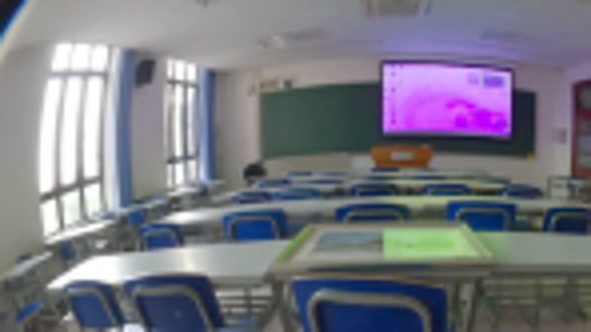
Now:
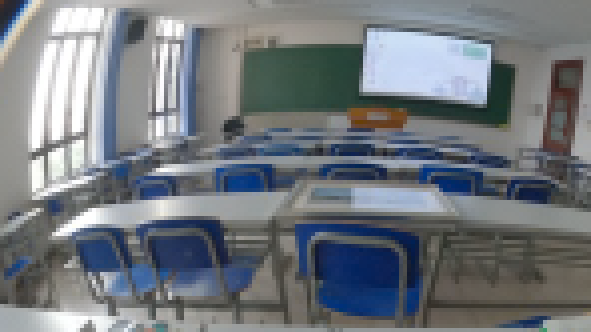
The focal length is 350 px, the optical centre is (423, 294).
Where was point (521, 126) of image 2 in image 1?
[547, 153]
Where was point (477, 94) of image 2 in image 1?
[500, 124]
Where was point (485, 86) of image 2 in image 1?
[508, 115]
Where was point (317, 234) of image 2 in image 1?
[318, 292]
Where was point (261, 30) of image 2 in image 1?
[276, 71]
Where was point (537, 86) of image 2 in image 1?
[559, 110]
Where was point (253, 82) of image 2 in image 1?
[272, 125]
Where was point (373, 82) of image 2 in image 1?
[394, 120]
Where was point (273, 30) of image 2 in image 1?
[288, 70]
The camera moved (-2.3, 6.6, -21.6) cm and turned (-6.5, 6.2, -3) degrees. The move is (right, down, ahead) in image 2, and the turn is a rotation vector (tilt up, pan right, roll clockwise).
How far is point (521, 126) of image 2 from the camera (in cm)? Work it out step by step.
In image 1: (547, 153)
Lens distortion: too large to triangulate
Estimated depth ≈ 666.8 cm
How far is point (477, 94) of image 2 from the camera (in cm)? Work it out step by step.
In image 1: (500, 124)
Lens distortion: too large to triangulate
Estimated depth ≈ 615.6 cm
